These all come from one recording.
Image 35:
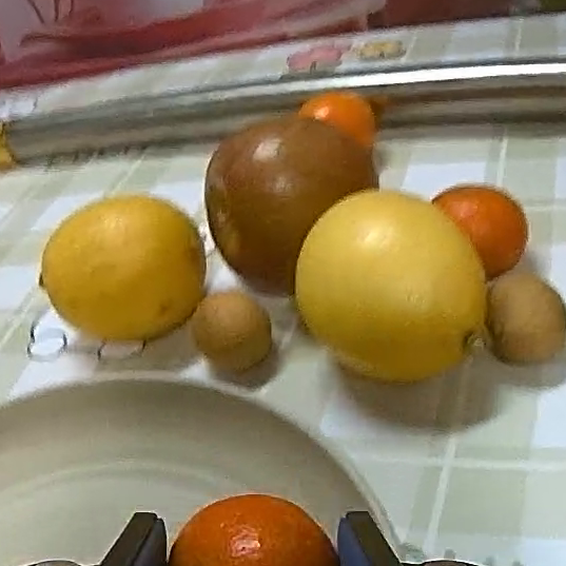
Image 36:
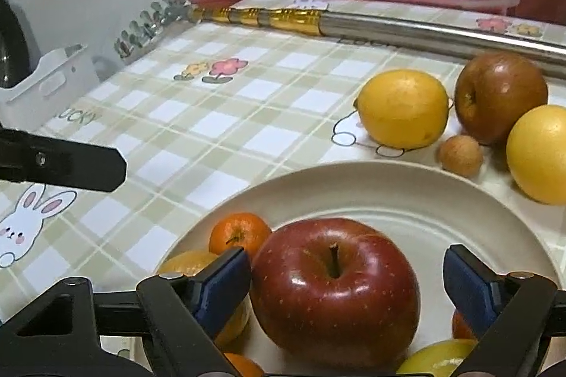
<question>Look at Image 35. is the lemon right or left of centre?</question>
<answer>left</answer>
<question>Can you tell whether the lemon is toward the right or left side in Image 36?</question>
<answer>right</answer>
